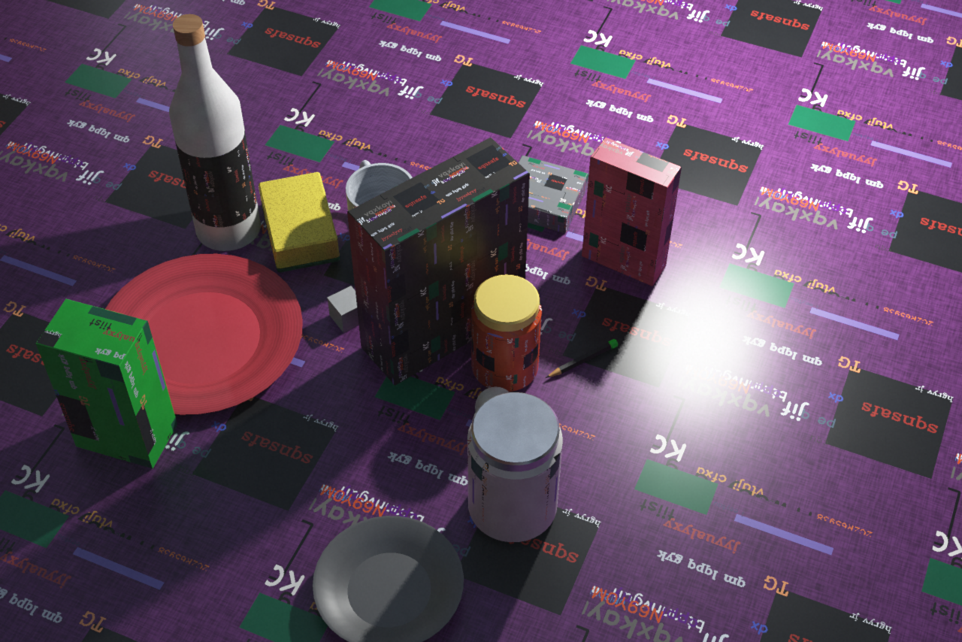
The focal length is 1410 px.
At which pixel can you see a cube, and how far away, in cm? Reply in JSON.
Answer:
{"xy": [343, 309], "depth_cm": 153.9}

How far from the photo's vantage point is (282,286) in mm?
1580

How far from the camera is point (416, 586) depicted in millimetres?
1356

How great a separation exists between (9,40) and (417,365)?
2.565ft

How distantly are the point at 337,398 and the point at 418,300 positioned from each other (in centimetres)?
15.3

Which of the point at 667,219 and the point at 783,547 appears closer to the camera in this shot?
the point at 783,547

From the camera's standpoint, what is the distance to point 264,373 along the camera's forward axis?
1.506 m

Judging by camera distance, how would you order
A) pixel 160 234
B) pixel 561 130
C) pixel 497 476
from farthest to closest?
pixel 561 130 > pixel 160 234 > pixel 497 476

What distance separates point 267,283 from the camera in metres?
1.586

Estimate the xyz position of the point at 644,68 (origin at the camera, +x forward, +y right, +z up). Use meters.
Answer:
(1.837, 0.213, 0.330)

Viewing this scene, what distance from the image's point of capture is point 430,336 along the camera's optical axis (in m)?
1.491

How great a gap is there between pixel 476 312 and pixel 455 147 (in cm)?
37.0

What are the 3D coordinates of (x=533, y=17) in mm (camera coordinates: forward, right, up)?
(1901, 70, 409)

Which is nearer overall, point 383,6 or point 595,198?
point 595,198

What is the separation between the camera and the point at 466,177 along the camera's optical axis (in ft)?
4.611

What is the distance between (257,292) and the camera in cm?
158.0

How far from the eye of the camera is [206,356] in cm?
153.1

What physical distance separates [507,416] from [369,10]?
80.3 centimetres

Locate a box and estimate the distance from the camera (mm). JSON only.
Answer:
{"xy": [108, 382], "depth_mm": 1338}
